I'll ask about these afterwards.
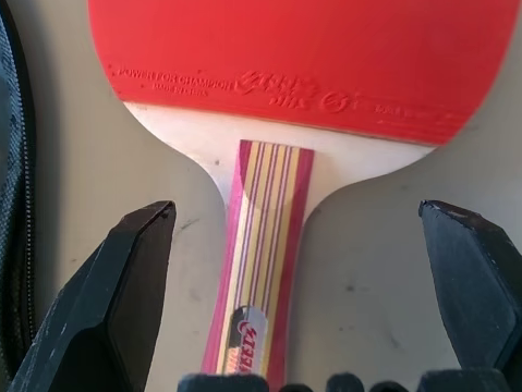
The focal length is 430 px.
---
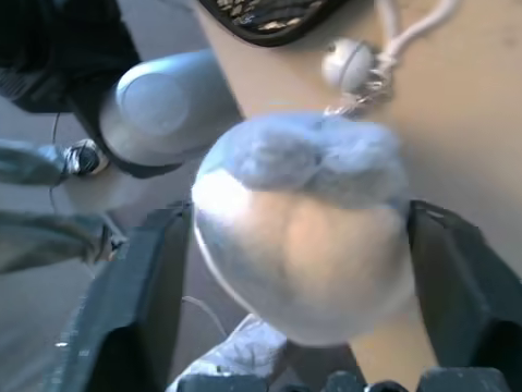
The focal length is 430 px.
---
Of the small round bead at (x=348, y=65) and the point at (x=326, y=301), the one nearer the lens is the point at (x=326, y=301).
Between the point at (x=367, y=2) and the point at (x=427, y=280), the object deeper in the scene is the point at (x=367, y=2).
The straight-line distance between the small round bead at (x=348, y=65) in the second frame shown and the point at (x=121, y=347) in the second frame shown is 13 centimeters.
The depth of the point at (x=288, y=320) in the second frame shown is 14 centimeters.
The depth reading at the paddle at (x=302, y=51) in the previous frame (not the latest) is 15 centimeters.
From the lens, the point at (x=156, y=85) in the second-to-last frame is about 15 centimeters away.
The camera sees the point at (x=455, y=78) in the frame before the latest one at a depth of 14 centimeters.
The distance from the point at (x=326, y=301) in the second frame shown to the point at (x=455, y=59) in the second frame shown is 10 centimeters.
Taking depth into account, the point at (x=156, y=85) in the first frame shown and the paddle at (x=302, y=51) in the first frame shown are 5 centimeters apart.
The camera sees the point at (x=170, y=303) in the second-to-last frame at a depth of 17 centimeters.
